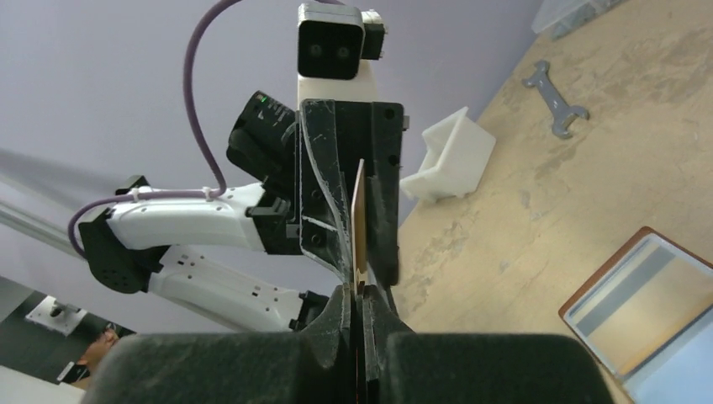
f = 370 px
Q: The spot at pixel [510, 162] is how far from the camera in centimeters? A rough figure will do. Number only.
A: 53
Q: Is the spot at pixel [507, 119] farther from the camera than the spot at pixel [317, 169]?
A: yes
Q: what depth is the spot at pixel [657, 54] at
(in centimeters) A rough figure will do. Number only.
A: 39
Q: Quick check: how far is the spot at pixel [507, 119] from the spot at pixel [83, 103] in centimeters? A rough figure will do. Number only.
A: 80
